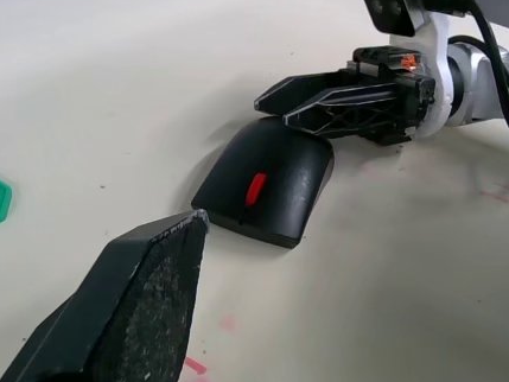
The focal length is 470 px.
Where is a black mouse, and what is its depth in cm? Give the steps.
Pixel: (263, 185)
Endpoints: (219, 158), (315, 201)
Size in pixels = √((315 - 219)² + (201 - 158)²) = 105 px
True size ≈ 5.9 cm
Distance from the camera = focal length × true size / size in pixels = 470 × 5.9 / 105 = 26.4 cm
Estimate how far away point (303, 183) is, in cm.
24.9
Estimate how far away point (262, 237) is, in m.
0.237
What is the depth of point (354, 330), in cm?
20.7
